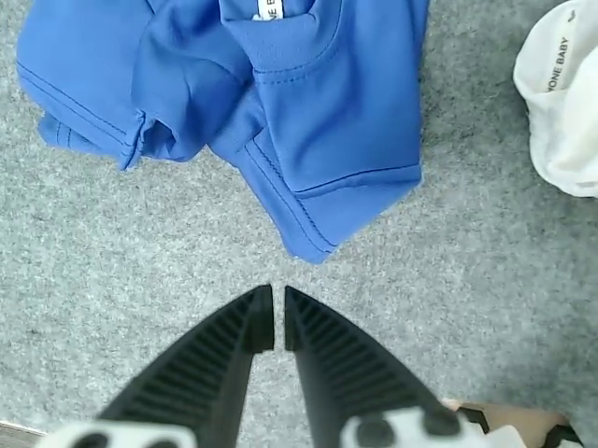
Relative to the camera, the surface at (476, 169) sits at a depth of 9.0 in.
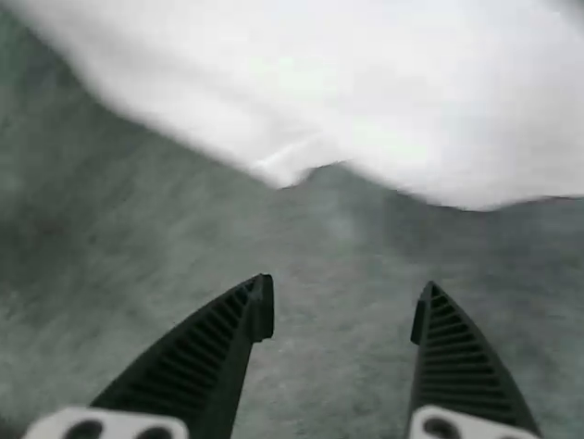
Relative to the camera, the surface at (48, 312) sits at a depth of 8.7 in.
